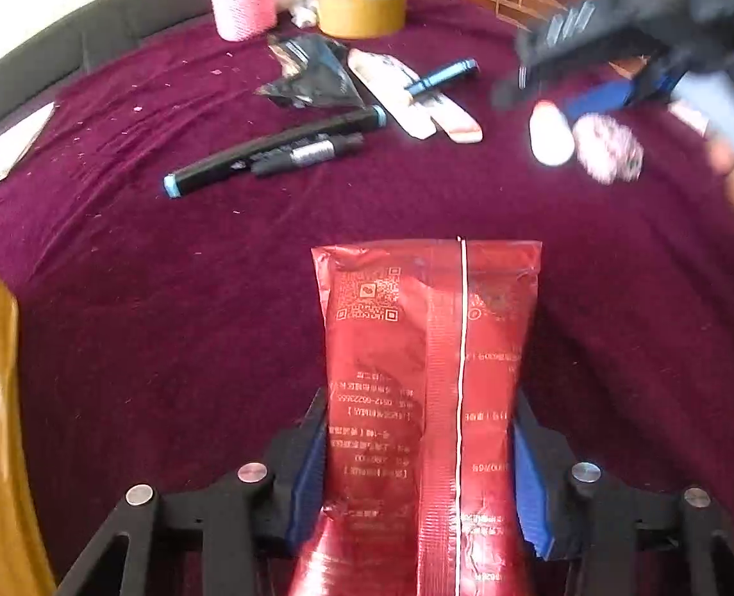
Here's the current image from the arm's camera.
### Ranking the point at (168, 403) and the red foil packet at (424, 442) by distance from the camera, which comes out farther? Use a full sentence.
Checking the point at (168, 403) against the red foil packet at (424, 442), the farther from the camera turns out to be the point at (168, 403).

### The point at (613, 527) is how far from the camera? Round it. Use a full sentence.
The distance between the camera and the point at (613, 527) comes out to 0.05 meters.

### What's the camera depth reading for the point at (277, 308)? Round it. Use a full sentence.
Seen from the camera, the point at (277, 308) lies at a depth of 0.17 meters.

### What depth does the camera see the point at (91, 430) at? Round it. Use a full sentence.
In this image, the depth of the point at (91, 430) is roughly 0.14 meters.

